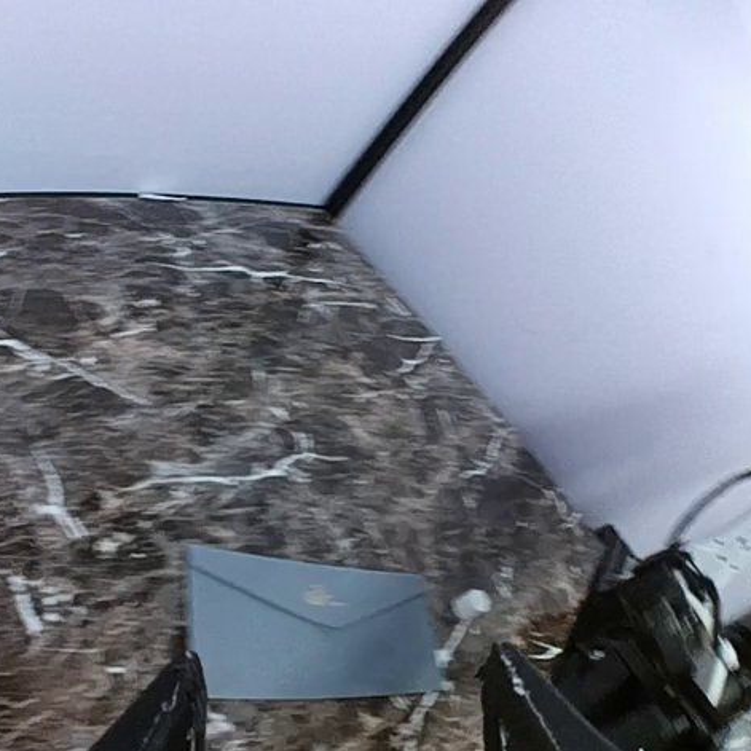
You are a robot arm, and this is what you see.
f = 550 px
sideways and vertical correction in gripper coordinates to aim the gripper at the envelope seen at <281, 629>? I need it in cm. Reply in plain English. The gripper should go 4.1cm left and 21.5cm down.
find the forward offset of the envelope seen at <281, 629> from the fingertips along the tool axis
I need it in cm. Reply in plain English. 19.5cm ahead.
